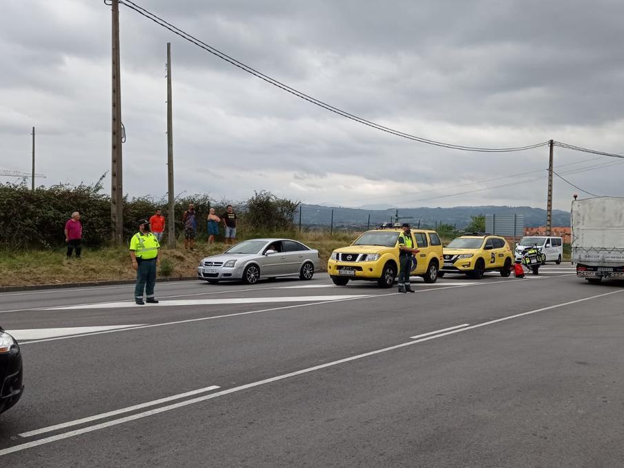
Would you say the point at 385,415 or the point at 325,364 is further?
the point at 325,364

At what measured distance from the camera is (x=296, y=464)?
4325mm

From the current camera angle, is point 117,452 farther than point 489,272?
No

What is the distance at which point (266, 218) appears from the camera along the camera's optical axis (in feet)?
112

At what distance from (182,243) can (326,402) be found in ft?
73.4

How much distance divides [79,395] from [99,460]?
1.77 meters

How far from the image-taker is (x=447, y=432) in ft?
16.4

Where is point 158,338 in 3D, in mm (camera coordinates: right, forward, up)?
(-2164, 9138, -1471)

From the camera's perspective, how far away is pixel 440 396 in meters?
6.06

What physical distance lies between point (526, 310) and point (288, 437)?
9443mm

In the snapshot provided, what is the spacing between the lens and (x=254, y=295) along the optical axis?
1551cm

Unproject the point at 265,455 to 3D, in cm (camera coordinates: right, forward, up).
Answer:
(-33, 449, -155)

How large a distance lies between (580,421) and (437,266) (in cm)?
1493

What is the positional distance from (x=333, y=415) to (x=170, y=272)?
682 inches

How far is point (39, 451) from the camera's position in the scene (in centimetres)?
460

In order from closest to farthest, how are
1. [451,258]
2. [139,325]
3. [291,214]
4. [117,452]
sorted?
1. [117,452]
2. [139,325]
3. [451,258]
4. [291,214]

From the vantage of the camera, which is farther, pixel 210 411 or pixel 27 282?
pixel 27 282

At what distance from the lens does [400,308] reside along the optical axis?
13.1m

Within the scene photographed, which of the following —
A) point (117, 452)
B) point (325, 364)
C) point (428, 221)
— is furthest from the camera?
point (428, 221)

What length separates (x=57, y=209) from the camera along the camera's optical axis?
24.5 m

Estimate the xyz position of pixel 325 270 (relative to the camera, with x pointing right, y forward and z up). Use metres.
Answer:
(0.62, 28.65, -1.62)

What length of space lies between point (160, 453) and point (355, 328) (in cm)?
598

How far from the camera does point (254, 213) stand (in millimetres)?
33947
